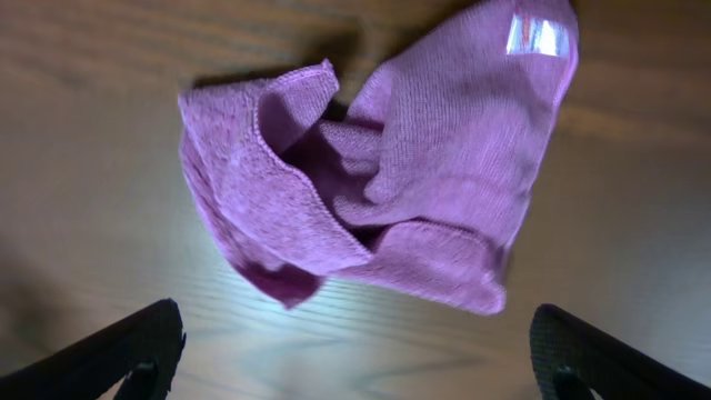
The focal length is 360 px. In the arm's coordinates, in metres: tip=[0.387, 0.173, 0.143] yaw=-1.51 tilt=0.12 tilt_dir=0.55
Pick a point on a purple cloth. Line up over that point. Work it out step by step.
Purple cloth: at (376, 199)
Spot straight below the gripper: (365, 191)
Offset right in the image ~ 0.007 m
Offset up in the image ~ -0.004 m
Image right, in the arm's axes = (cos(yaw), sin(yaw)) = (cos(-1.51), sin(-1.51)) = (0.061, -0.998)
Image up, in the arm's axes = (-sin(yaw), cos(yaw)) = (0.998, 0.061)
Move = offset right * image right + offset up * image up = 0.007 * (0.061, -0.998) + (-0.004) * (0.998, 0.061) = (-0.004, -0.007) m
Goal = tip + move = (0.387, 0.173) + (-0.004, -0.007) = (0.383, 0.166) m
Length of the move = sqrt((-0.004)**2 + (-0.007)**2) = 0.008 m
Lined up before the move (within 0.02 m)? 0.008 < 0.02, so yes
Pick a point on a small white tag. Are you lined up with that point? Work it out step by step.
Small white tag: at (537, 35)
Spot straight below the gripper: (365, 191)
Offset right in the image ~ 0.086 m
Offset up in the image ~ 0.085 m
Image right, in the arm's axes = (cos(yaw), sin(yaw)) = (cos(-1.51), sin(-1.51)) = (0.061, -0.998)
Image up, in the arm's axes = (-sin(yaw), cos(yaw)) = (0.998, 0.061)
Move = offset right * image right + offset up * image up = 0.086 * (0.061, -0.998) + 0.085 * (0.998, 0.061) = (0.090, -0.081) m
Goal = tip + move = (0.387, 0.173) + (0.090, -0.081) = (0.477, 0.092) m
Length of the move = sqrt(0.090**2 + (-0.081)**2) = 0.121 m
Lined up (within 0.02 m)? 0.121 >= 0.02, so no
